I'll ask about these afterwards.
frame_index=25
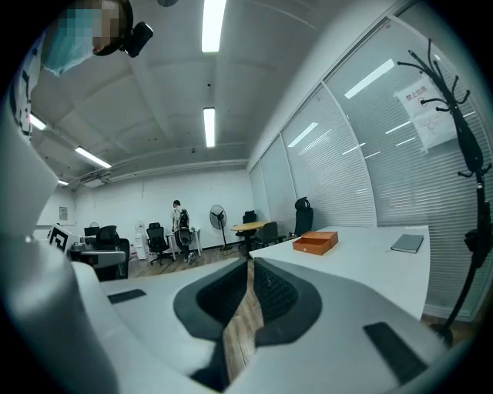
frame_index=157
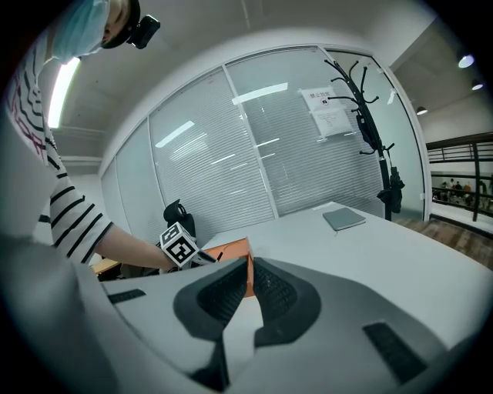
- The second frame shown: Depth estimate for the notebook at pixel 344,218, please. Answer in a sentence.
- I'd say 0.47 m.
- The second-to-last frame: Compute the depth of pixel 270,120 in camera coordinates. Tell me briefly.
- 2.15 m, roughly.
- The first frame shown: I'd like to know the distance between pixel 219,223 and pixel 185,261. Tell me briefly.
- Close to 1.55 m.
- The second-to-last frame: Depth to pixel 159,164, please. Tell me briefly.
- Maybe 3.47 m.
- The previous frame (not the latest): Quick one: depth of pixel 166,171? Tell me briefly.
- Looks like 3.51 m.
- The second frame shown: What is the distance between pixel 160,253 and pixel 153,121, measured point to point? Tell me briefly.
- Somewhere around 1.67 m.
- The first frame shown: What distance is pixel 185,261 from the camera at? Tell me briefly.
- Around 2.64 m.
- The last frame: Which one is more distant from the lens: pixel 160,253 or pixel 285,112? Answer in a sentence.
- The more distant is pixel 285,112.
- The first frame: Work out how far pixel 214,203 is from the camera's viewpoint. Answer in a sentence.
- I'd estimate 3.90 m.
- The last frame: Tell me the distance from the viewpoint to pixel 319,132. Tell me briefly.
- Looks like 0.78 m.
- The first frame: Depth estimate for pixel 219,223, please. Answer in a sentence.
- The depth is 3.74 m.
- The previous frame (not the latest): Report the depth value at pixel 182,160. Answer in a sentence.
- It's about 3.67 m away.
